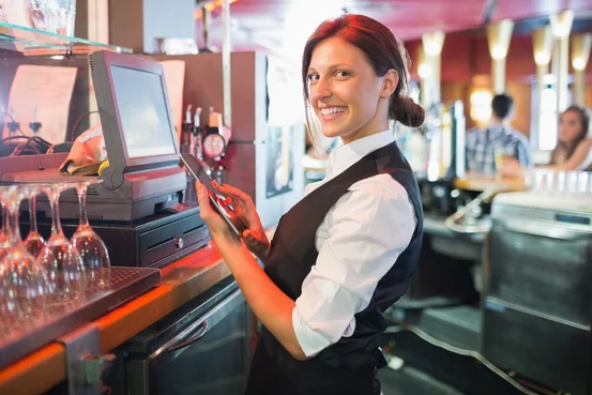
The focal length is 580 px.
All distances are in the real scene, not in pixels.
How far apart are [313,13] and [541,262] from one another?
5089 mm

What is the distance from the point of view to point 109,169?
148 centimetres

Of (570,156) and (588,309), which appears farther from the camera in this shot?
(570,156)

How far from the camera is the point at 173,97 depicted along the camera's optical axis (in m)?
2.34

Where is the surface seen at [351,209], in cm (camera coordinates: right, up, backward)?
(11, -2, -115)

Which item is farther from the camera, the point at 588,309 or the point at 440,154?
the point at 440,154

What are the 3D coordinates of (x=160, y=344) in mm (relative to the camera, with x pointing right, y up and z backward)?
(-319, -345, -1367)

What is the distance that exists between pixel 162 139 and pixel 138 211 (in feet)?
1.14

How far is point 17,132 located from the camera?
7.13 ft

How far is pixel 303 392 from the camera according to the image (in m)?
1.30

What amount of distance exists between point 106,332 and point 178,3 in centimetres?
197

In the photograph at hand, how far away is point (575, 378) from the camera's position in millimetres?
2934

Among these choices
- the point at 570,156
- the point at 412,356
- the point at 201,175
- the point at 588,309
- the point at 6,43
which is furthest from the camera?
the point at 570,156

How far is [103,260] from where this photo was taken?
1.31 metres

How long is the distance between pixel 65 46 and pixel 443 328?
3080 millimetres

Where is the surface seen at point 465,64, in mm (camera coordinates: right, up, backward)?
(3190, 2504, -10843)

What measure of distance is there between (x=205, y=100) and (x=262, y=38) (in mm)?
7631

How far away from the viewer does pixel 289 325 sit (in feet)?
3.87

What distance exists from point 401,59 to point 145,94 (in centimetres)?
76

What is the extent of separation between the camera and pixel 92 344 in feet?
3.60

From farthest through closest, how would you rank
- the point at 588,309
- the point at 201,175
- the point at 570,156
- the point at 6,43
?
1. the point at 570,156
2. the point at 588,309
3. the point at 6,43
4. the point at 201,175

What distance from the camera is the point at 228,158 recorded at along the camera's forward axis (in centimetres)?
239

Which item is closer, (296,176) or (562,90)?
(296,176)
